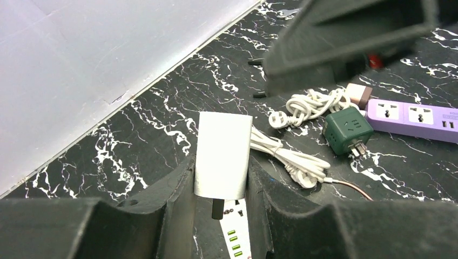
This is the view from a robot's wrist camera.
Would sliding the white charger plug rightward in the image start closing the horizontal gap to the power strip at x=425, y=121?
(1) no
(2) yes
2
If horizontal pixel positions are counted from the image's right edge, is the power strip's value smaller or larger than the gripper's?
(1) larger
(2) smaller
2
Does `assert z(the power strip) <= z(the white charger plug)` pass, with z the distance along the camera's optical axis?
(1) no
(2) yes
1
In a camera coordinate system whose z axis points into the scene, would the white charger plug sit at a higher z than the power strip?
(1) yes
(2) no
2
